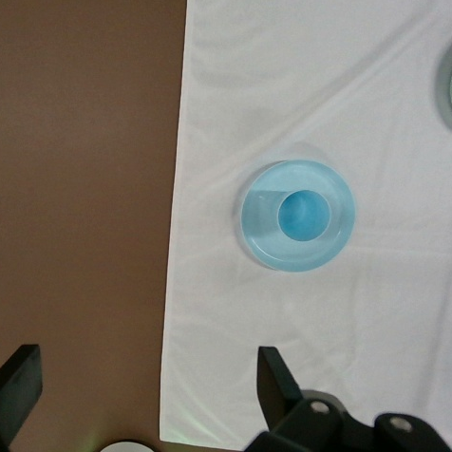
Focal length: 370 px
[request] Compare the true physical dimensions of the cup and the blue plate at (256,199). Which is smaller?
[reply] the cup
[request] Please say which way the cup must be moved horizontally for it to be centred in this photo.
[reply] left
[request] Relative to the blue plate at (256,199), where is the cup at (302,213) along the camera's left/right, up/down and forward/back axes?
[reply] right 2.8 inches; down 0.9 inches; back 0.3 inches
